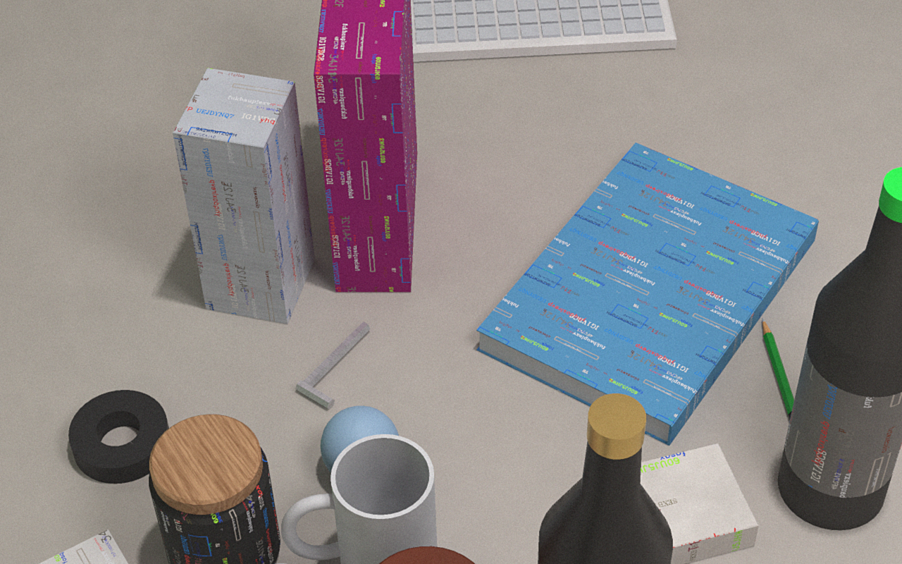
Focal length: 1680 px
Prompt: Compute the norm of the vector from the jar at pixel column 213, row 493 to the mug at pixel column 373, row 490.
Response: 0.13 metres.

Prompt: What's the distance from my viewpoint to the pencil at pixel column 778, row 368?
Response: 1.26 metres.

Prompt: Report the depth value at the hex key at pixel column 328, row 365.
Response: 1.27 metres.

